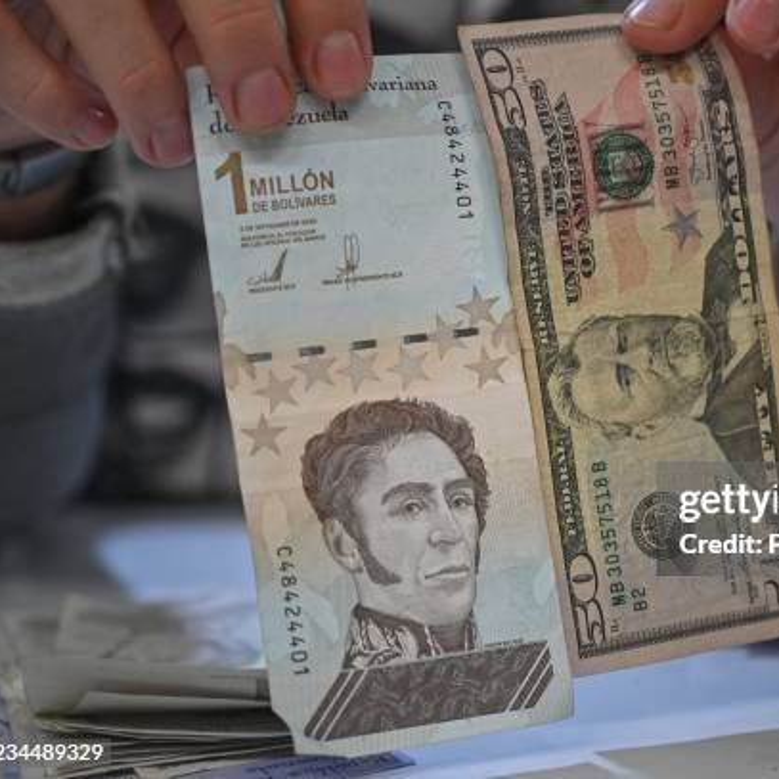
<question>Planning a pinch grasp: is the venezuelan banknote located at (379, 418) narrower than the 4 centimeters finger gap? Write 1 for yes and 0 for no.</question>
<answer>0</answer>
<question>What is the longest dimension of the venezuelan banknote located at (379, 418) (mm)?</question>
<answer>159 millimeters</answer>
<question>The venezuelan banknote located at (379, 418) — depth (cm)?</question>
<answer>45.7 centimeters</answer>
